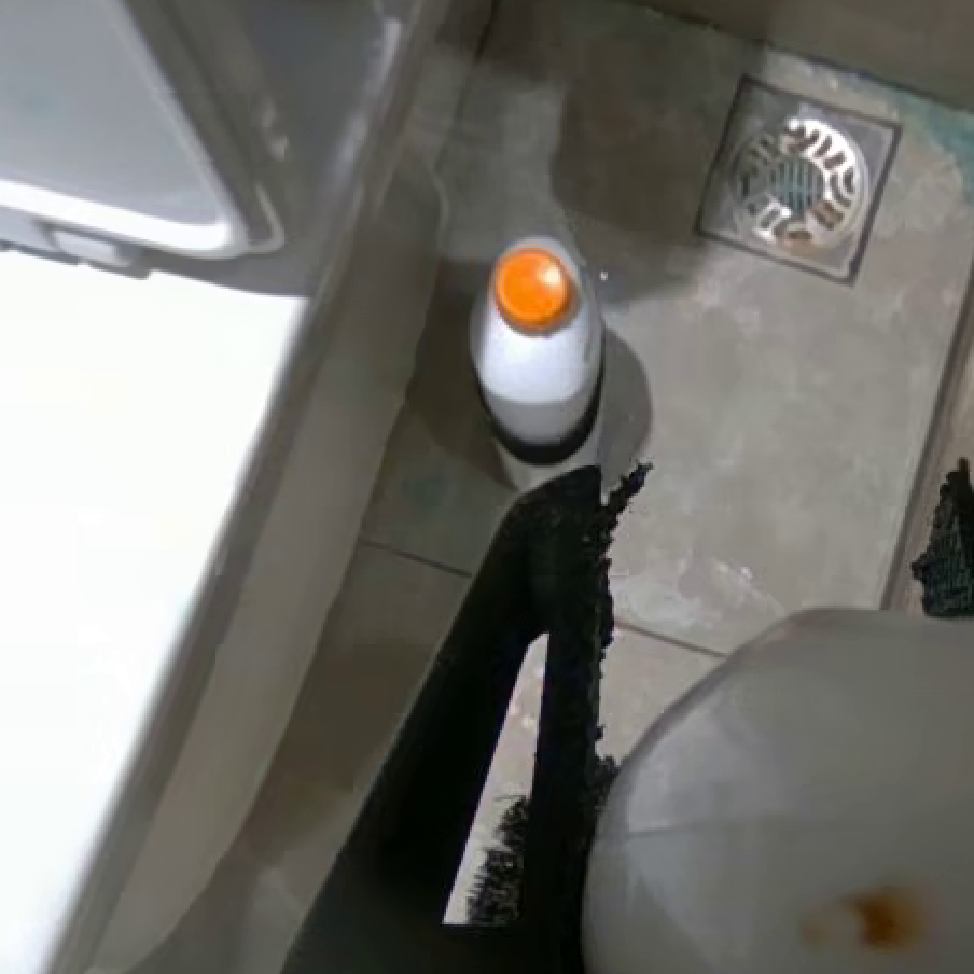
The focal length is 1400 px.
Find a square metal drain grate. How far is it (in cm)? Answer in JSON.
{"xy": [806, 154], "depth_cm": 83.9}
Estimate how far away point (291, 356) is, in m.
0.405
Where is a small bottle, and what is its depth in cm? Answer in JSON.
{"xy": [537, 315], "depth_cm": 55.9}
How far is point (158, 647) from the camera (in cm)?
39.5
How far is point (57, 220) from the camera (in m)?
0.369
